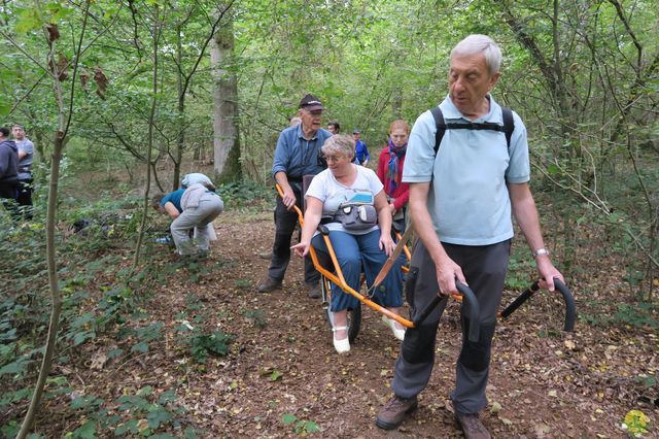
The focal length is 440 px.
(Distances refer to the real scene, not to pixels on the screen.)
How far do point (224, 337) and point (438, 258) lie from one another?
7.29 feet

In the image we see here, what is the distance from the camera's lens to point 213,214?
211 inches

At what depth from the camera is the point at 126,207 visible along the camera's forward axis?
795 cm

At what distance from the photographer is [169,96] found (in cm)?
607

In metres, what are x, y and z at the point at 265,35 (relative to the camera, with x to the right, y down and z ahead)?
(-1.15, -3.28, 7.80)

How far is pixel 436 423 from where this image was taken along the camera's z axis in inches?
106

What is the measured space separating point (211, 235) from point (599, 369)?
4.53 metres

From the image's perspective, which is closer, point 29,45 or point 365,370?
point 365,370

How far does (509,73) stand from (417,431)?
452cm

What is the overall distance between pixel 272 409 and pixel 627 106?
152 inches

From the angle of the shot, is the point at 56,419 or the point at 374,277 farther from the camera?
the point at 374,277

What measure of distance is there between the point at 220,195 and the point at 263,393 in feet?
25.8

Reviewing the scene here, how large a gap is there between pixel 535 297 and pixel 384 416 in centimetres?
272

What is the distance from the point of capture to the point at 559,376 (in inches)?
130

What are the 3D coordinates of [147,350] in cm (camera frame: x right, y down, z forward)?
(-141, 102, 338)

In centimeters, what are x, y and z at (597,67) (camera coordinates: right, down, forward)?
(261, -148, 425)

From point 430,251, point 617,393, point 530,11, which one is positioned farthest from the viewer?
point 530,11

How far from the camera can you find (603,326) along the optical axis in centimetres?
407

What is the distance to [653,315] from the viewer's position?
4148mm

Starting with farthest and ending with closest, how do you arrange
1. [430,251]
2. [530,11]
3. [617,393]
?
[530,11]
[617,393]
[430,251]

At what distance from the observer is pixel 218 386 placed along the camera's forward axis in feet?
10.3

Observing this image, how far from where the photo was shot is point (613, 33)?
439 cm

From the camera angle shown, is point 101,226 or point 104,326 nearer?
point 104,326
